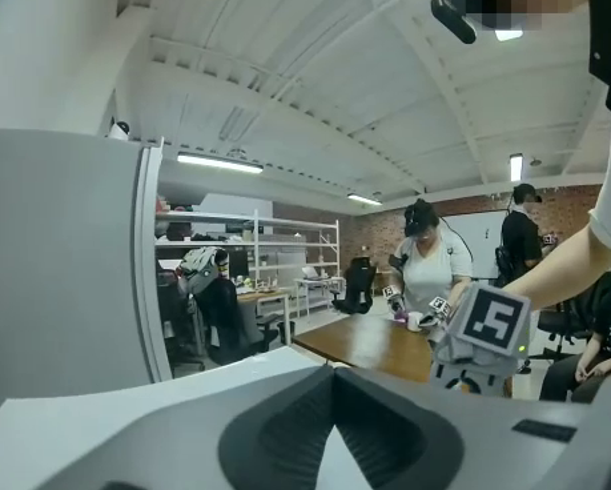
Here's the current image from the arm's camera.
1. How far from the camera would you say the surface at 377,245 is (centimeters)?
514.1 centimeters or so.
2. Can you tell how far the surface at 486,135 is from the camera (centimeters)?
I'd say 228.1 centimeters.
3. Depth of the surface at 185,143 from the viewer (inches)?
Somewhere near 120.3 inches.
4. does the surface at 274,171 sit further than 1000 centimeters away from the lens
no
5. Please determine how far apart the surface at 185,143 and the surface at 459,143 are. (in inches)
About 182.6 inches apart.
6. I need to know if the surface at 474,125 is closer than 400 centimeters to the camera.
yes
